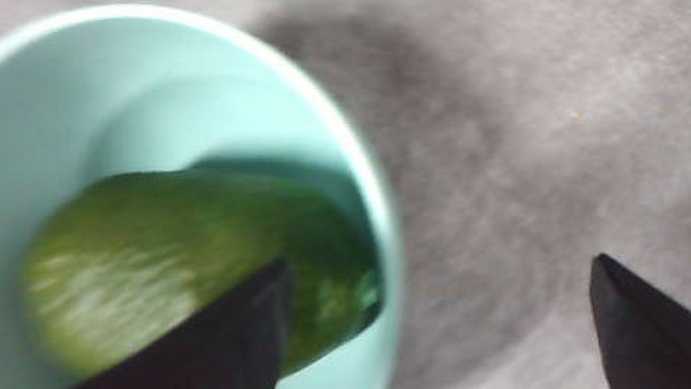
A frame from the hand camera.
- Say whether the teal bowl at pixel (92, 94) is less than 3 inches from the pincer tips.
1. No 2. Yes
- 1.
